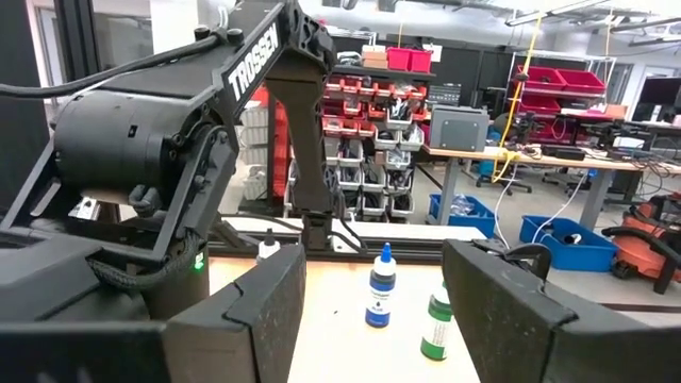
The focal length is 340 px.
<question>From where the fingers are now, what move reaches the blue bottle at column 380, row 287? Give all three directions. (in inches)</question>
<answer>1.4 inches right, 8.3 inches down, 10.8 inches forward.</answer>
